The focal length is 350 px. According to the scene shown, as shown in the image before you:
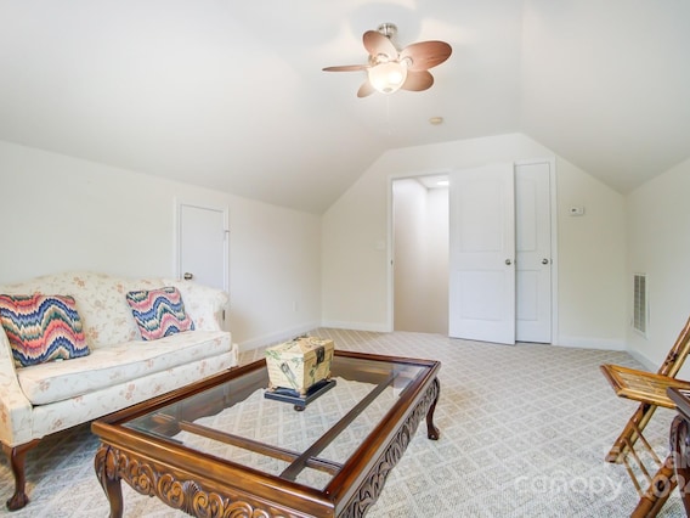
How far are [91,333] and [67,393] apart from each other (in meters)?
0.71

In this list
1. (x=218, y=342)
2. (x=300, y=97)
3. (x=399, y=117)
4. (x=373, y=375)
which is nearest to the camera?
(x=373, y=375)

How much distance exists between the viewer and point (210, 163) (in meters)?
3.12

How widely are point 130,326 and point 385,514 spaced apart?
2033mm

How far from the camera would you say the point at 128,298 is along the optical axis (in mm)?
2424

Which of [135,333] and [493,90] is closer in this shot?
[135,333]

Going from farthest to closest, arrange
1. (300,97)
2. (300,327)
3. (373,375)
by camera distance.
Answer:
1. (300,327)
2. (300,97)
3. (373,375)

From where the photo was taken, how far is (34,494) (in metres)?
1.44

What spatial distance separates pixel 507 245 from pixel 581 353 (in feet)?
4.39

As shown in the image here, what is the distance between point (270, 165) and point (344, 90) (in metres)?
1.06

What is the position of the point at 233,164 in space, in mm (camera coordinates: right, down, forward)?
(-1052, -889, 3292)

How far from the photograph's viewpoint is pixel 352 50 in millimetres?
2501

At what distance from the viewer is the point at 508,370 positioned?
3074 millimetres

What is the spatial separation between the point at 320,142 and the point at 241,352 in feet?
7.77

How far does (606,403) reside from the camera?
2.35 meters

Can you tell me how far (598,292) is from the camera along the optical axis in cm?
385

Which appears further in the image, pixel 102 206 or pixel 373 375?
pixel 102 206

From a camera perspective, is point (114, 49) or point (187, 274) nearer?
point (114, 49)

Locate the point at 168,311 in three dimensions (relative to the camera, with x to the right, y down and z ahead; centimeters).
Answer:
(-129, 38, 253)

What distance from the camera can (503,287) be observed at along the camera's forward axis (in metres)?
4.09

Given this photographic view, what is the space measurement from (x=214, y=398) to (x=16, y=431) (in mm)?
815

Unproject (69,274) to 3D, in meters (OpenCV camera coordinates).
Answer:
(-1.83, 0.10, 2.30)

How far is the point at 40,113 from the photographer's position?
2052 millimetres
